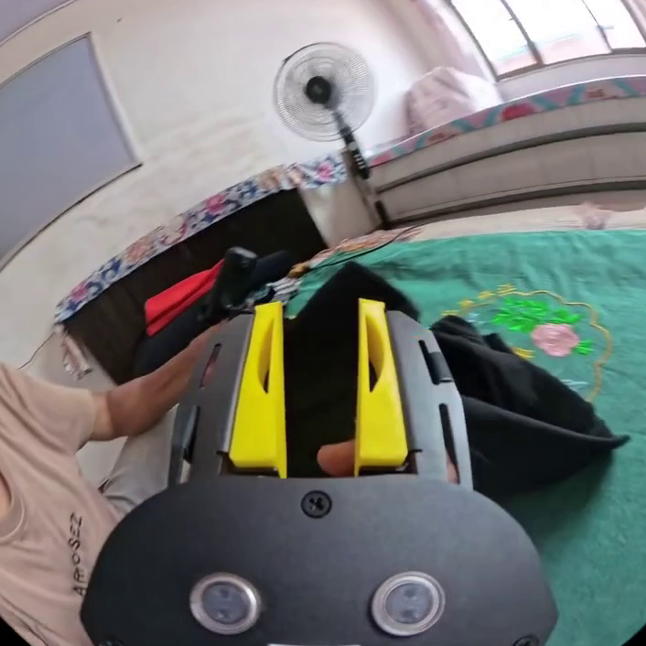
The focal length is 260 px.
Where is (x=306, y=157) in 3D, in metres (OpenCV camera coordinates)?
(-0.124, -1.215, 1.647)

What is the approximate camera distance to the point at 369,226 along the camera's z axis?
1963 mm

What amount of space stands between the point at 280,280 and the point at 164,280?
751 millimetres

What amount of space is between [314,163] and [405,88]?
5.785 feet

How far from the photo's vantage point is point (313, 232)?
1.642m

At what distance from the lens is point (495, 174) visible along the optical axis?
113.4 centimetres

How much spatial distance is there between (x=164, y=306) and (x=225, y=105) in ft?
4.974

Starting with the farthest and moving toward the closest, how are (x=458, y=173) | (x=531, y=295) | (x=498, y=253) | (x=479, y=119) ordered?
(x=458, y=173)
(x=479, y=119)
(x=498, y=253)
(x=531, y=295)

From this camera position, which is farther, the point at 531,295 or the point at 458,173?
the point at 458,173

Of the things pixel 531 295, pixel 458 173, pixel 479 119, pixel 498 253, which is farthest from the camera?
pixel 458 173

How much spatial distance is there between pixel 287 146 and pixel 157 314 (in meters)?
1.471

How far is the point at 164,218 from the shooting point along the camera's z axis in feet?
4.278

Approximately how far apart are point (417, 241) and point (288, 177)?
103.4 centimetres

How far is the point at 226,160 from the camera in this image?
4.635 ft

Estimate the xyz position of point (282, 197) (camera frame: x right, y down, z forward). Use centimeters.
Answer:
(-26.0, -80.1, 149.9)

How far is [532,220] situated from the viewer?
24.92 inches

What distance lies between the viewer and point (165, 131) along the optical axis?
1.190 metres

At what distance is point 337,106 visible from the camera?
112.9 cm

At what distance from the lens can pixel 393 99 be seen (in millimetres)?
1956

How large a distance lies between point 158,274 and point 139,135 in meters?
0.980

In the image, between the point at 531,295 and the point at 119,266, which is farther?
the point at 119,266

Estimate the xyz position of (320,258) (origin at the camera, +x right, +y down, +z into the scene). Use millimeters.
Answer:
(-13, -369, 1430)

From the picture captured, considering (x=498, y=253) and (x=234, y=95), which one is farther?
(x=234, y=95)
